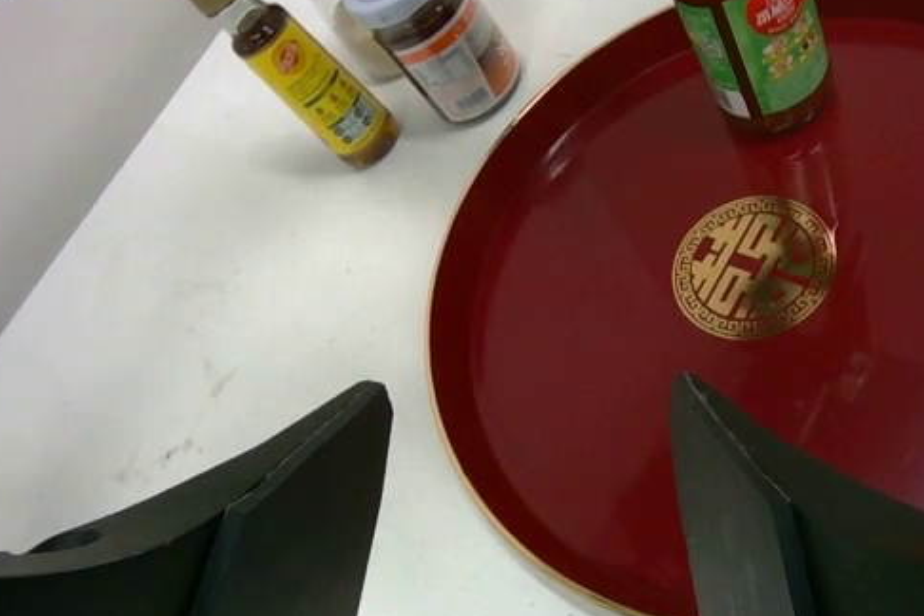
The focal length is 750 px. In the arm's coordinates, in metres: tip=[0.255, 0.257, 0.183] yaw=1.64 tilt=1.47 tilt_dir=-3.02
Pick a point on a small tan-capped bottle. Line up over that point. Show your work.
Small tan-capped bottle: at (293, 59)
Where the gripper would land: (735, 569)
Error right in the image: about -0.183 m
Error up in the image: about 0.271 m
Image right, in the arm's axes = (cos(yaw), sin(yaw)) = (cos(1.64), sin(1.64)) = (-0.069, 0.998)
Image up, in the arm's axes = (-sin(yaw), cos(yaw)) = (-0.998, -0.069)
Move = error right * image right + error up * image up = -0.183 * (-0.069, 0.998) + 0.271 * (-0.998, -0.069) = (-0.258, -0.201) m
Target = tip + move = (0.255, 0.257) + (-0.258, -0.201) = (-0.003, 0.056) m
Length of the move = sqrt((-0.258)^2 + (-0.201)^2) = 0.327 m
Lined up already (within 0.02 m)? 0.327 >= 0.02, so no
